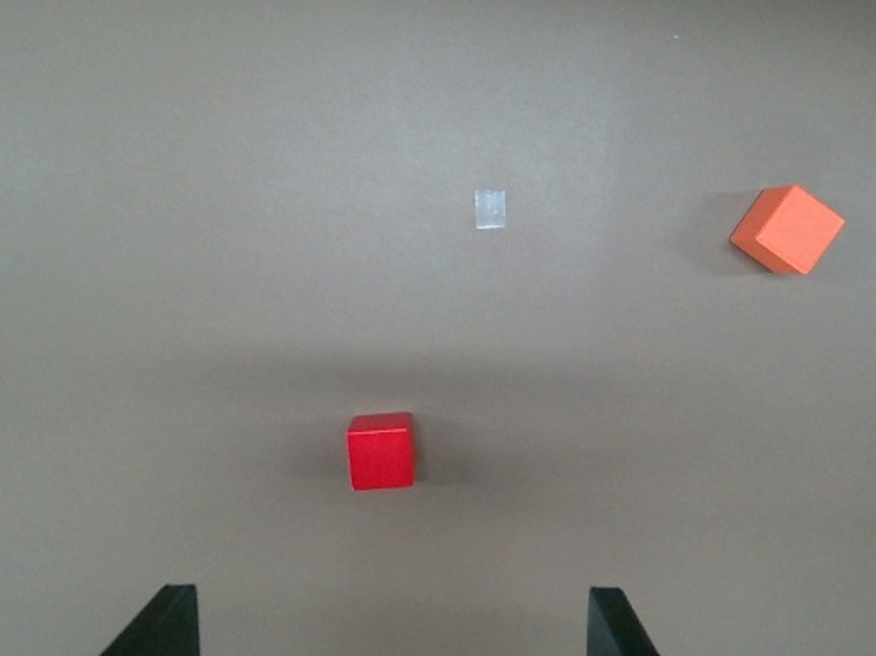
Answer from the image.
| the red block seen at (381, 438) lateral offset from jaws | Left by 3.4cm. |
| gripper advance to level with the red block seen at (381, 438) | 35.2cm. |
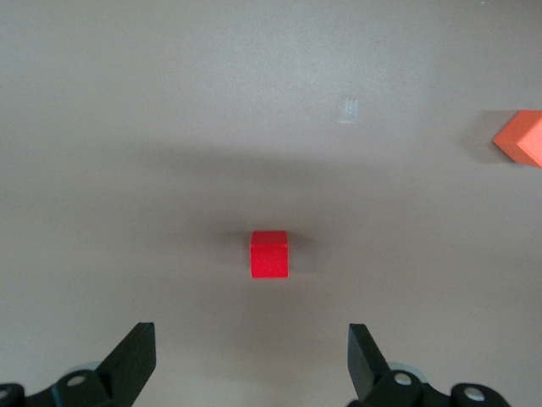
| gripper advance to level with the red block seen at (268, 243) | 26.2cm. |
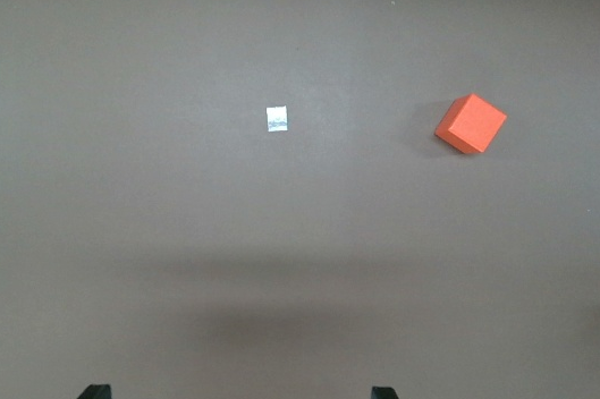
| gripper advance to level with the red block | 34.8cm. |
